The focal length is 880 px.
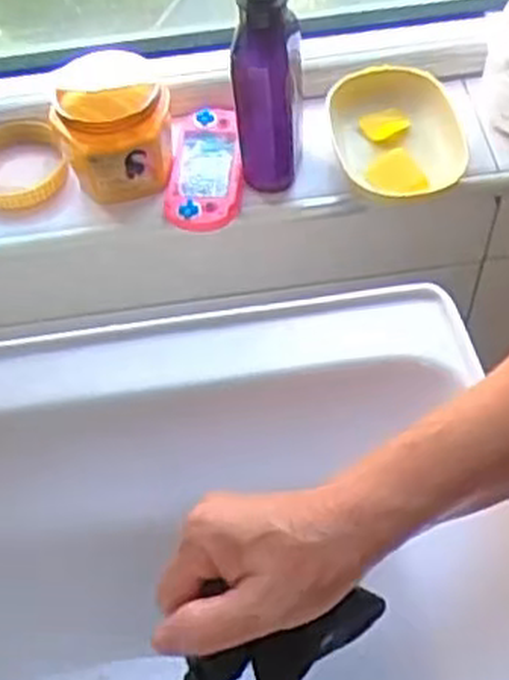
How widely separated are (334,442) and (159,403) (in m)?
0.113

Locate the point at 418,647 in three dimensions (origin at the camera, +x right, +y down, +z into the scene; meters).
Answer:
(0.092, 0.171, 0.506)

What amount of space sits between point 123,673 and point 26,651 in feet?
0.197

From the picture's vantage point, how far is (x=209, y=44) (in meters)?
0.817

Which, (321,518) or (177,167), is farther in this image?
(177,167)

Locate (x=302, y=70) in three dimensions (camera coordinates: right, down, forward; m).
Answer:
(0.045, -0.251, 0.800)

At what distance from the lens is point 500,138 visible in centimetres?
77.8

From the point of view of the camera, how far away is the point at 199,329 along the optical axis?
545 millimetres

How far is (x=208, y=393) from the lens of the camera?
53.5cm

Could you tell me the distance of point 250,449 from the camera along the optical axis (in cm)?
55.3

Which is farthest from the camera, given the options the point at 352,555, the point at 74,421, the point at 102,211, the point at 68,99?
the point at 102,211

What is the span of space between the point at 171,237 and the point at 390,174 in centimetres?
19.6

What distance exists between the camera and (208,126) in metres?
0.798

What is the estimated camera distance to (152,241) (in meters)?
0.767

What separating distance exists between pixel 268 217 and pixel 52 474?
12.43 inches

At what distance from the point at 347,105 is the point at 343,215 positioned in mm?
104

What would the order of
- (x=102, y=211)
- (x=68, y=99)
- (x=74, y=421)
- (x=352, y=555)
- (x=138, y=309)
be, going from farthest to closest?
(x=138, y=309) > (x=102, y=211) > (x=68, y=99) > (x=74, y=421) > (x=352, y=555)

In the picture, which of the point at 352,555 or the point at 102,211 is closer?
the point at 352,555

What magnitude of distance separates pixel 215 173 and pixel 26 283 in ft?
0.656

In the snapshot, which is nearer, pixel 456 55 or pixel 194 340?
pixel 194 340

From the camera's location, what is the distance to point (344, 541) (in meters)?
0.400

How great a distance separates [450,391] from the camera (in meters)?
0.542

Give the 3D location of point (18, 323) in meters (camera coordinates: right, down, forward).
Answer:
(-0.226, -0.016, 0.839)
